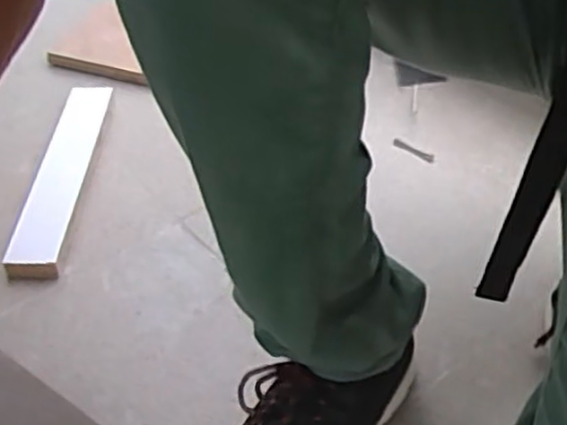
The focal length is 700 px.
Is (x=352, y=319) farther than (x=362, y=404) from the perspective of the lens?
No

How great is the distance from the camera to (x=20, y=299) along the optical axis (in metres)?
0.654

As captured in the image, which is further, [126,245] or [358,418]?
[126,245]

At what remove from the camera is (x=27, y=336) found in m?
0.616

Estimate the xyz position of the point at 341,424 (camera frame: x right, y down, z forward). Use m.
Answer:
(0.039, 0.143, 0.468)

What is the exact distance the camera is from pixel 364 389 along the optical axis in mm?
485

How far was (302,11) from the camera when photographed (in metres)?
0.286

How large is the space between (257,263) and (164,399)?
0.881ft

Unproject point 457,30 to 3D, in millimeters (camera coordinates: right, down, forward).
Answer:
(100, -105, 417)

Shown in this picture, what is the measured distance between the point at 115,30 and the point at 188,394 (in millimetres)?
611

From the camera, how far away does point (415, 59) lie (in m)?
0.445

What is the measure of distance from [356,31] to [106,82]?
670 mm

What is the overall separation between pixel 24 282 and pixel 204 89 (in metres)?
0.459

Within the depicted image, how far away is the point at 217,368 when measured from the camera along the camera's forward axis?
0.591 metres

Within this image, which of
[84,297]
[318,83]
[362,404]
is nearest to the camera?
[318,83]

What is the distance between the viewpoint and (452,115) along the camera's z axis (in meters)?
0.872

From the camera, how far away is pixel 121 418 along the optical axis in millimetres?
550

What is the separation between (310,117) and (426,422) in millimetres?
329

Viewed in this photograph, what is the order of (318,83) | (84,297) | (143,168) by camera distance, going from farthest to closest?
(143,168) → (84,297) → (318,83)

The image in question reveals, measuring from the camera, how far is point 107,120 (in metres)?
0.860

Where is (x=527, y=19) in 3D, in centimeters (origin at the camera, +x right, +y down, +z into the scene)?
(14.0, -11.1, 41.7)

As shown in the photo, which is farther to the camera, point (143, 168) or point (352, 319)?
point (143, 168)

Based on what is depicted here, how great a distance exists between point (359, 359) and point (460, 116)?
0.517 m
